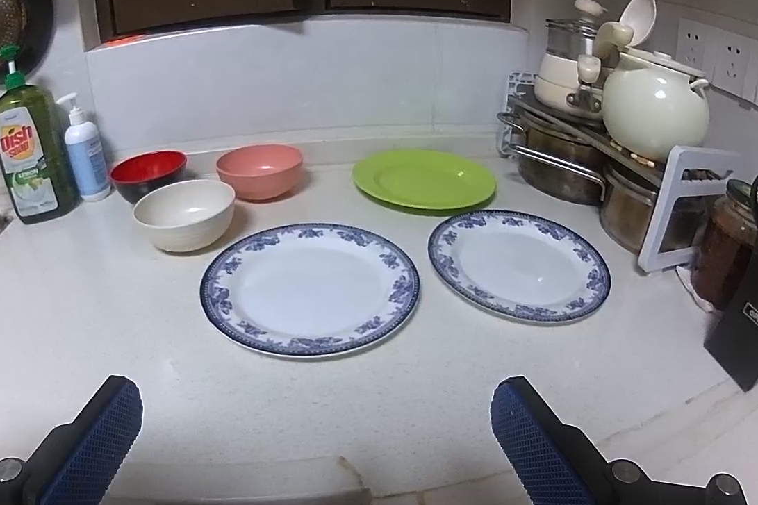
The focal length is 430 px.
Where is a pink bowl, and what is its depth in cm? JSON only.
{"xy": [246, 176], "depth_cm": 52.4}
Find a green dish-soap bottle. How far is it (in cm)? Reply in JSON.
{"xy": [22, 117], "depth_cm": 47.6}
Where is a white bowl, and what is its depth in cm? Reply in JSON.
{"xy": [196, 226], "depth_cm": 42.9}
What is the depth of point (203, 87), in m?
0.60
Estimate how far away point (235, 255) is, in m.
0.44
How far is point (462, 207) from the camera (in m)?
0.50
